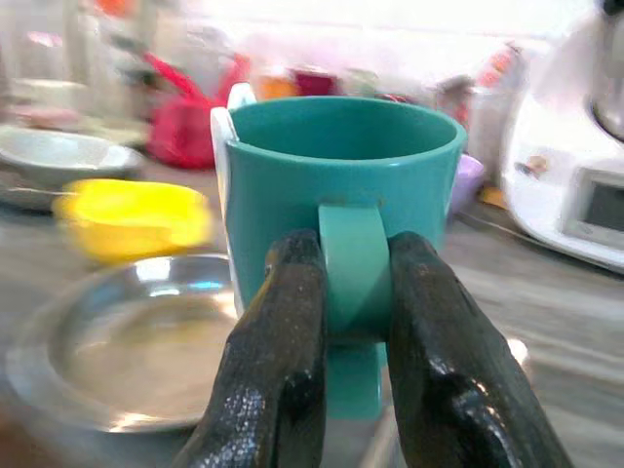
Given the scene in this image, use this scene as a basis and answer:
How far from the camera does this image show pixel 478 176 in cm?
49.0

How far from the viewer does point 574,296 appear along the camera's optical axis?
37.9cm

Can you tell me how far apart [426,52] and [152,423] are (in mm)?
748

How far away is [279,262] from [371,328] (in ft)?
0.075

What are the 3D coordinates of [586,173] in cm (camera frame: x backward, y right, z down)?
(-45.7, 31.6, -6.3)

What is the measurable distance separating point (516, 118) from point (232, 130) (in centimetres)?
51.2

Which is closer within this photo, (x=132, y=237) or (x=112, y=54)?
(x=132, y=237)

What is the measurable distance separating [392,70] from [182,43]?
496 millimetres

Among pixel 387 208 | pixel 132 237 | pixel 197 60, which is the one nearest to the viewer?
pixel 387 208

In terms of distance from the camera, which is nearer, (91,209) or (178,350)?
(178,350)

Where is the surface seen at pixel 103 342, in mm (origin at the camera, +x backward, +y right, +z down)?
(-246, -129, 71)

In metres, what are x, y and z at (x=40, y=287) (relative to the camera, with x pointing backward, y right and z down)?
(-0.308, -0.212, 0.046)

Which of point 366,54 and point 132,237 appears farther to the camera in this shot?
point 366,54

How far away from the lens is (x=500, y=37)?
677mm

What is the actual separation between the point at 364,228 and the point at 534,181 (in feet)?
1.529

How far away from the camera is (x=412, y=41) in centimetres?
74.0

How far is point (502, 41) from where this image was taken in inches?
26.66

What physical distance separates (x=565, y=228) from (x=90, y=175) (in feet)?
1.742

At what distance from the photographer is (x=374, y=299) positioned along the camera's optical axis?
0.259 ft

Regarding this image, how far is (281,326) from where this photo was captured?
0.061 m

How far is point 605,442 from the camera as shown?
223 mm

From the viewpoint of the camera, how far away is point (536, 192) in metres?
0.470

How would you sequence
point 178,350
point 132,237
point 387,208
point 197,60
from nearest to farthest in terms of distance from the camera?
point 387,208, point 178,350, point 132,237, point 197,60
